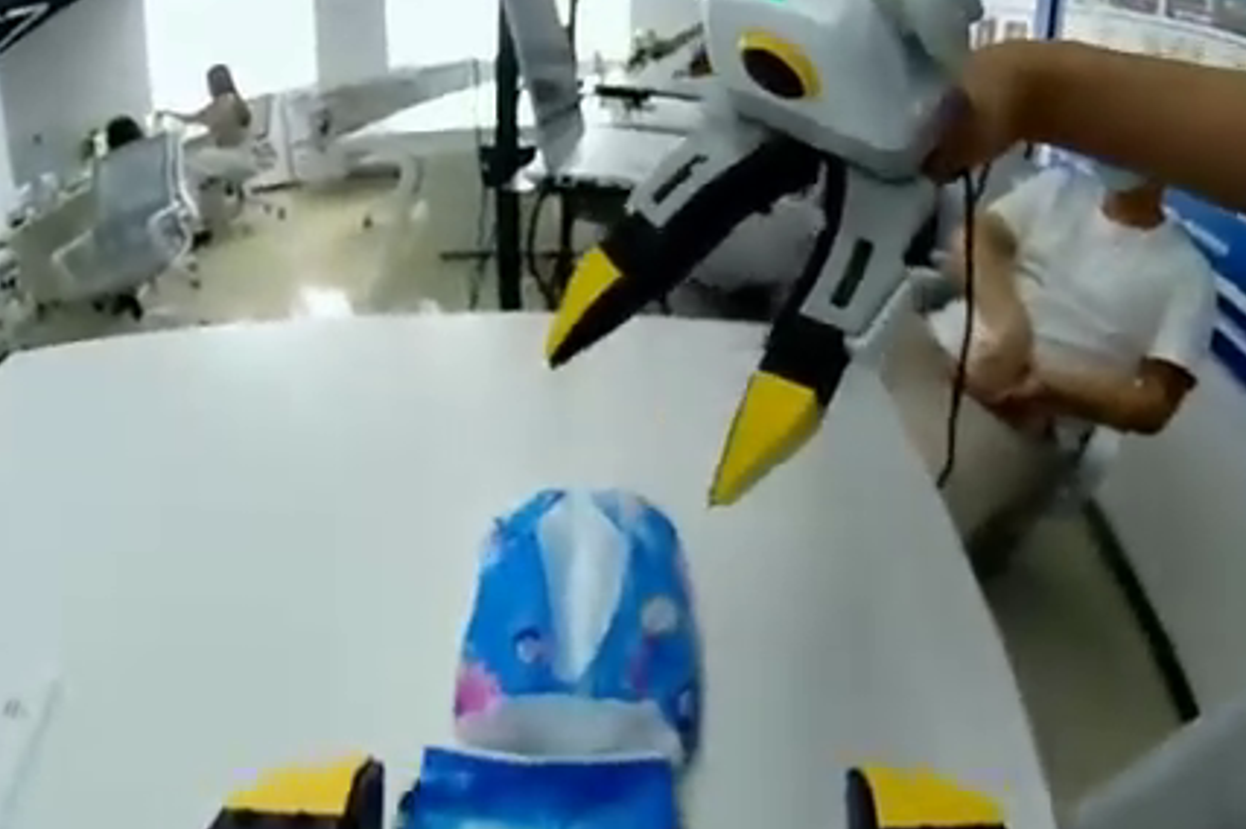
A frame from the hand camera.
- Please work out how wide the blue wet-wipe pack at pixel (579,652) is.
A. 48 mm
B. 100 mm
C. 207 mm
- B.
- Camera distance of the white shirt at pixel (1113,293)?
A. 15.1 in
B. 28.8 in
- B.
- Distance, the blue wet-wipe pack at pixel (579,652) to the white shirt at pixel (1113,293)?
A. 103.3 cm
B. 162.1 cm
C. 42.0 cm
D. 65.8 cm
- A.
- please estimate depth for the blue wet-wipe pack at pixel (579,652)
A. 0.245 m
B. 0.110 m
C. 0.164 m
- A.
